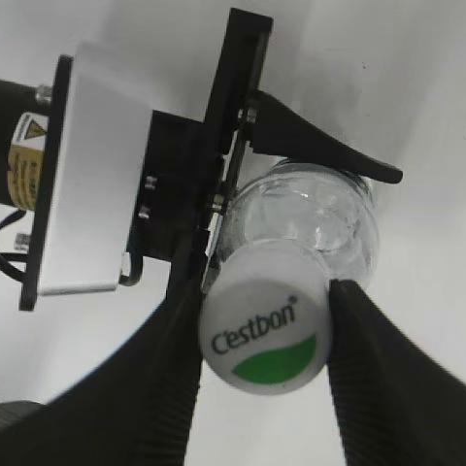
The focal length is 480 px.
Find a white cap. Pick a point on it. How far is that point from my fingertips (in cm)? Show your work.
Where the fingertips would meet: pixel (267, 316), depth ~ 12.1 cm
White cap: pixel (265, 319), depth ~ 9.8 cm
Forward = object depth - fingertip depth = 9.8 - 12.1 = -2.3 cm
Right of the fingertips ~ 0.0 cm
Down from the fingertips ~ -0.4 cm
Straight-line distance = sqrt(forward**2 + right**2 + down**2) = sqrt((-2.3)**2 + 0.0**2 + (-0.4)**2) = 2.3 cm
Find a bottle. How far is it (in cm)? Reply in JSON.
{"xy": [300, 228], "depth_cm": 15.9}
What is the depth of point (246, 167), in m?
0.284
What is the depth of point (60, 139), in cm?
11.7
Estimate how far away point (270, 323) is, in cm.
9.8
